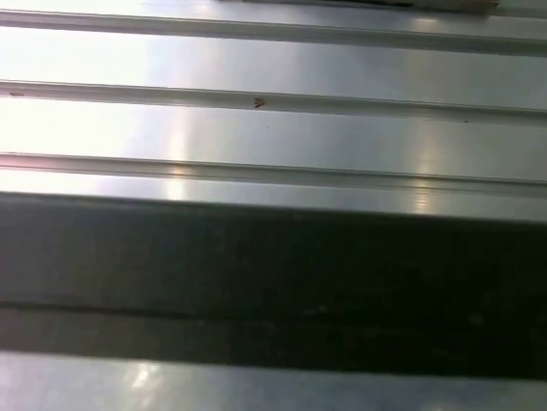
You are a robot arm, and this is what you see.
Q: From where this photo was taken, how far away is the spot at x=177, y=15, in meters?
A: 0.214 m.
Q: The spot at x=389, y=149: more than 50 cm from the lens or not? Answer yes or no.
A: No.
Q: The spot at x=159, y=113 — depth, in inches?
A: 8.3 in.
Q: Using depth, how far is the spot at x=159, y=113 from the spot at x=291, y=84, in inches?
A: 2.9 in.
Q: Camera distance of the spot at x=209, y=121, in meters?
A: 0.210 m.
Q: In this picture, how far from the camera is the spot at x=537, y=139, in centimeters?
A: 20.5 cm.
